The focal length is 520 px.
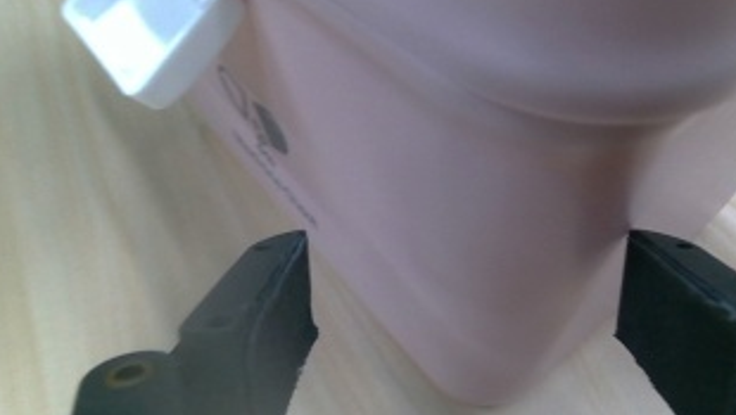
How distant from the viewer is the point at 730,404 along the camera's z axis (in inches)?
2.55

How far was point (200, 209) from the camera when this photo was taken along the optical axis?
8.97 inches

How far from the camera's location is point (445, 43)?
0.06 m

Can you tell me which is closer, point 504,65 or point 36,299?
point 504,65

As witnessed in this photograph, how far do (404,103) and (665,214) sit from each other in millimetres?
76

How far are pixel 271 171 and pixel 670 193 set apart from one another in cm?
14.7

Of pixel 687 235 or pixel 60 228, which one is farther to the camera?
pixel 60 228

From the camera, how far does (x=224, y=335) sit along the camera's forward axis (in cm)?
7.1

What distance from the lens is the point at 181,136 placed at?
260 mm

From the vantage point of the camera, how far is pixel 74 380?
18.2cm

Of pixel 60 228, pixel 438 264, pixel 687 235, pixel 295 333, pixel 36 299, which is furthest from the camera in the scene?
pixel 60 228

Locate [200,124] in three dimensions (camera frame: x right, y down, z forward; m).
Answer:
(-0.081, -0.040, 0.264)

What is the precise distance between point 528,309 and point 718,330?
4.8cm

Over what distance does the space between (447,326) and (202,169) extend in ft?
0.50

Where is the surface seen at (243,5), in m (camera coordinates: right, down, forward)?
(-0.032, -0.053, 0.141)

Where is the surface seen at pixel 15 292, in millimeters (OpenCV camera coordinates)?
(-133, 33, 208)

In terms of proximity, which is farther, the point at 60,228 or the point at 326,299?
the point at 60,228

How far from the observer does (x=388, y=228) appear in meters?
0.14

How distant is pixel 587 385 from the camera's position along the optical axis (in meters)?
0.16

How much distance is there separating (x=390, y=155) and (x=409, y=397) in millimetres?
96

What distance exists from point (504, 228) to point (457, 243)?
0.56 inches

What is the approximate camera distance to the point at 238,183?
0.24 m

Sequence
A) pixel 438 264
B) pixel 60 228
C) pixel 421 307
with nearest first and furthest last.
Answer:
pixel 438 264
pixel 421 307
pixel 60 228
